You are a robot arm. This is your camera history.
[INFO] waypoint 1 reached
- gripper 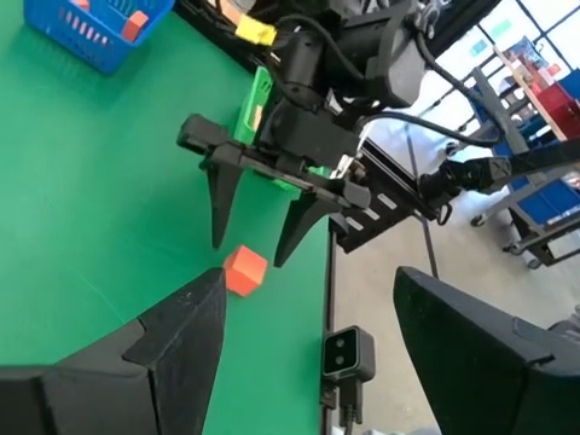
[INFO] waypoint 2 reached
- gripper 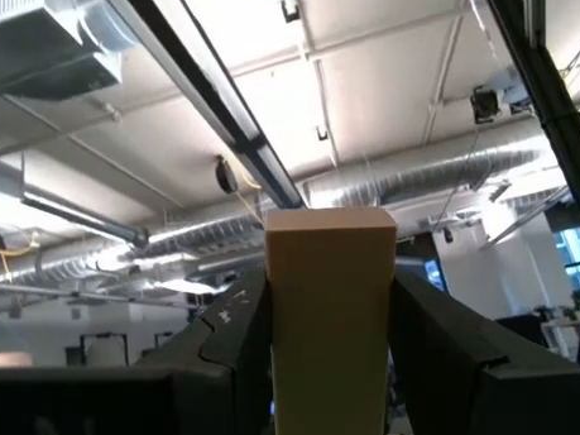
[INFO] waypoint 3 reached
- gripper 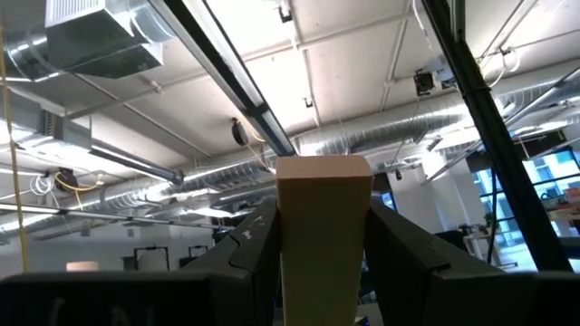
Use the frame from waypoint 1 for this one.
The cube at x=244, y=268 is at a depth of 35.2 cm.
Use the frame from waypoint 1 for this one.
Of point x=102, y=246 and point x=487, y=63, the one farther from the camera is point x=487, y=63.
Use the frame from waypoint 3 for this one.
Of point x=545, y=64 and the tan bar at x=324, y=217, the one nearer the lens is the tan bar at x=324, y=217.
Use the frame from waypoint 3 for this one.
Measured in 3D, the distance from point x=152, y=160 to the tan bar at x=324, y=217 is 417.1 cm.
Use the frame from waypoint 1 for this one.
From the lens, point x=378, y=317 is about 188.8 cm away.
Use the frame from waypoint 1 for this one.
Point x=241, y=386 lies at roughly 31.2 cm from the camera.
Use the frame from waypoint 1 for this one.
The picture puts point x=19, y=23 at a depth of 36.4 cm.
